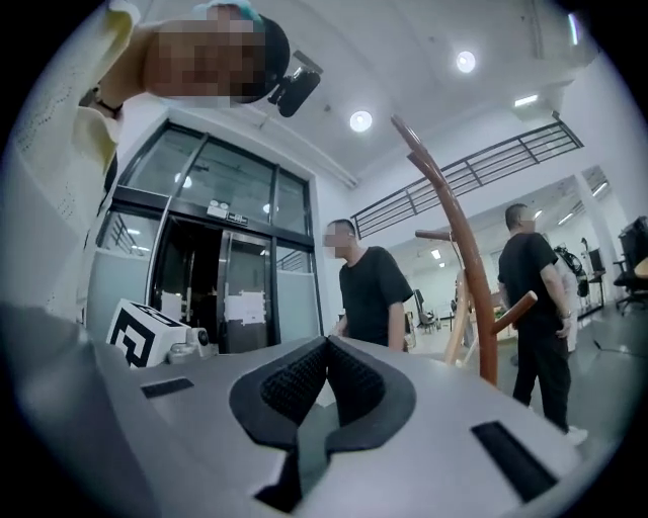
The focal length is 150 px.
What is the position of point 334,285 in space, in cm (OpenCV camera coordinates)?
(14.5, 50.9, 310.5)

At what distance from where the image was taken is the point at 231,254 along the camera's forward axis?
2.114 metres

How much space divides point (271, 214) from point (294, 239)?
0.674m

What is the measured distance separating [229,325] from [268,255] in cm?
129.2

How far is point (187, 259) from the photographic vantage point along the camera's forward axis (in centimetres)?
172.3

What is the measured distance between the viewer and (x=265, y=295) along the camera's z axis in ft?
7.701

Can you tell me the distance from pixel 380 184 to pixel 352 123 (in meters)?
1.795

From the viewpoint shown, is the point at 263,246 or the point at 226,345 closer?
the point at 226,345

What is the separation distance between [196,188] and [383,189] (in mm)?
4306

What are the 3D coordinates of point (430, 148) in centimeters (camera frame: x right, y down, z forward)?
(272.8, -299.3, 303.7)

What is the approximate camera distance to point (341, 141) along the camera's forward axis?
3.631 metres

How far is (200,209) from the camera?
1.849 m

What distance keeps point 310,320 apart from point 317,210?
2.438 m

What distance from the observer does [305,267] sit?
10.534 feet

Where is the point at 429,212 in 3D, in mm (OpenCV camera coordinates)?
(2249, -1063, 2923)

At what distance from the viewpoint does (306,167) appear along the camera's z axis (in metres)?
3.615

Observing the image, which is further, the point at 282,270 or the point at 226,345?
the point at 282,270

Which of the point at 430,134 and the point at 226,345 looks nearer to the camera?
the point at 226,345

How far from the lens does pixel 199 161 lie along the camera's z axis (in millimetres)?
2086

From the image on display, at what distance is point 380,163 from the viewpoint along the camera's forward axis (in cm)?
408.2

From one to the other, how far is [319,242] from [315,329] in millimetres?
1812

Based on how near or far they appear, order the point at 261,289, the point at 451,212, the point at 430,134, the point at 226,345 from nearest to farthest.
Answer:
the point at 451,212
the point at 226,345
the point at 261,289
the point at 430,134

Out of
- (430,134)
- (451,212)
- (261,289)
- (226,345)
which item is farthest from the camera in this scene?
(430,134)
